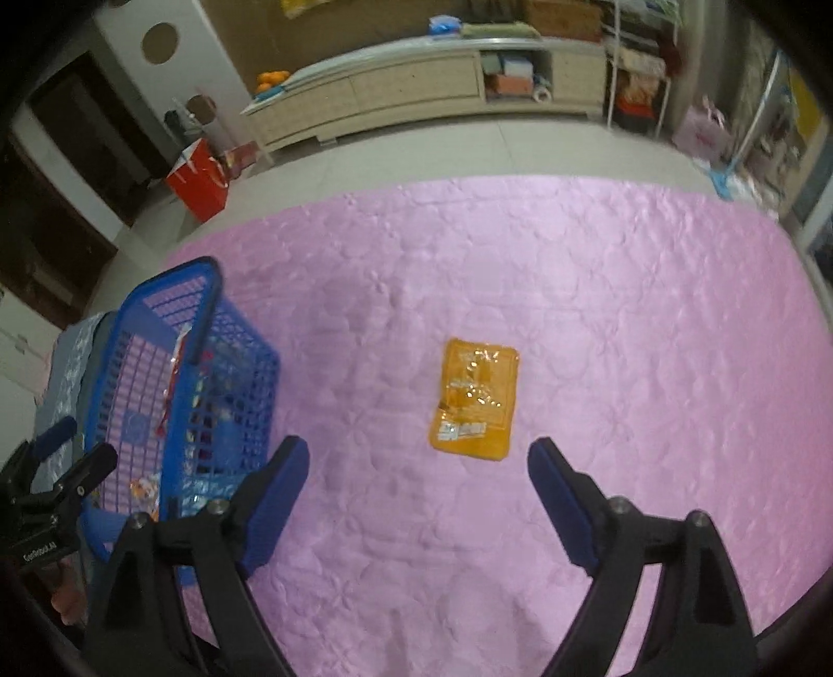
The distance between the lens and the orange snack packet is 23.1 cm.
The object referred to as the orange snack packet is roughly 8.7 cm long.
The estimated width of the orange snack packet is 5.8 cm.
